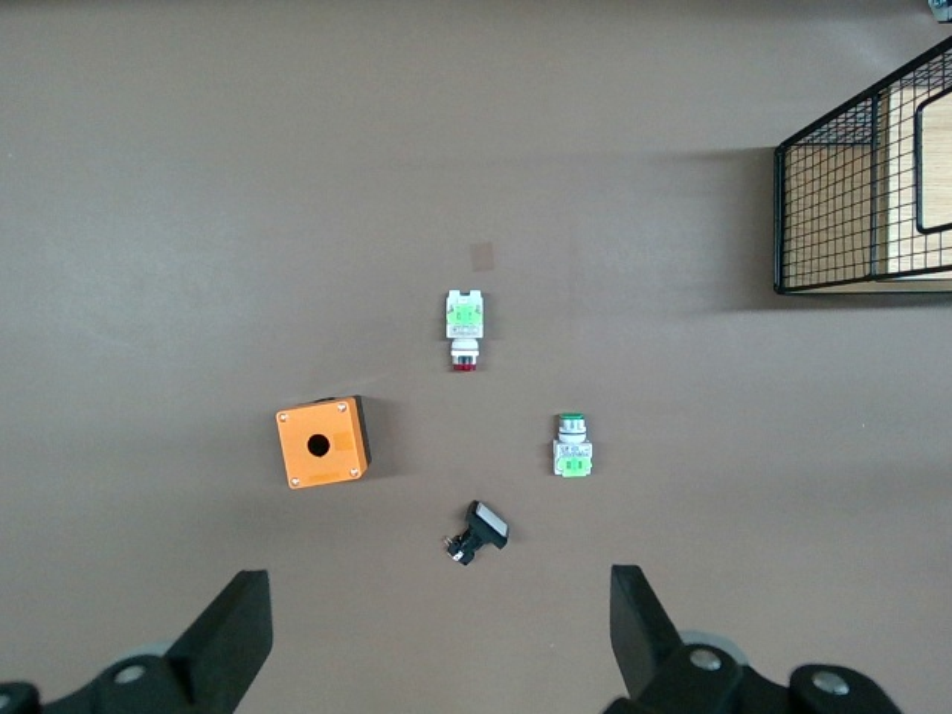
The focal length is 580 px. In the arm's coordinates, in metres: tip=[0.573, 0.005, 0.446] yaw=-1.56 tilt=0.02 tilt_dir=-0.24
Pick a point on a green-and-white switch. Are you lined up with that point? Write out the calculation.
Green-and-white switch: at (573, 446)
Where the gripper would land: (469, 394)
Error right in the image ~ 0.107 m
Error up in the image ~ -0.054 m
Image right, in the arm's axes = (cos(yaw), sin(yaw)) = (cos(-1.56), sin(-1.56)) = (0.011, -1.000)
Image up, in the arm's axes = (-sin(yaw), cos(yaw)) = (1.000, 0.011)
Move = error right * image right + error up * image up = 0.107 * (0.011, -1.000) + (-0.054) * (1.000, 0.011) = (-0.053, -0.108) m
New position = tip + move = (0.573, 0.005) + (-0.053, -0.108) = (0.520, -0.103) m
Length of the move = sqrt((-0.053)**2 + (-0.108)**2) = 0.120 m
Lined up (within 0.02 m)? 0.120 >= 0.02, so no
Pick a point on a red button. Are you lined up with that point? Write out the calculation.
Red button: at (466, 323)
Where the gripper would land: (469, 394)
Error right in the image ~ -0.001 m
Error up in the image ~ 0.075 m
Image right, in the arm's axes = (cos(yaw), sin(yaw)) = (cos(-1.56), sin(-1.56)) = (0.011, -1.000)
Image up, in the arm's axes = (-sin(yaw), cos(yaw)) = (1.000, 0.011)
Move = error right * image right + error up * image up = -0.001 * (0.011, -1.000) + 0.075 * (1.000, 0.011) = (0.075, 0.002) m
New position = tip + move = (0.573, 0.005) + (0.075, 0.002) = (0.648, 0.007) m
Length of the move = sqrt(0.075**2 + 0.002**2) = 0.075 m
Lined up (within 0.02 m)? 0.075 >= 0.02, so no
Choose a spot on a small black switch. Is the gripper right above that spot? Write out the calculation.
Small black switch: at (481, 531)
Where the gripper would land: (469, 394)
Error right in the image ~ 0.010 m
Error up in the image ~ -0.139 m
Image right, in the arm's axes = (cos(yaw), sin(yaw)) = (cos(-1.56), sin(-1.56)) = (0.011, -1.000)
Image up, in the arm's axes = (-sin(yaw), cos(yaw)) = (1.000, 0.011)
Move = error right * image right + error up * image up = 0.010 * (0.011, -1.000) + (-0.139) * (1.000, 0.011) = (-0.139, -0.012) m
New position = tip + move = (0.573, 0.005) + (-0.139, -0.012) = (0.434, -0.007) m
Length of the move = sqrt((-0.139)**2 + (-0.012)**2) = 0.140 m
Lined up (within 0.02 m)? 0.140 >= 0.02, so no
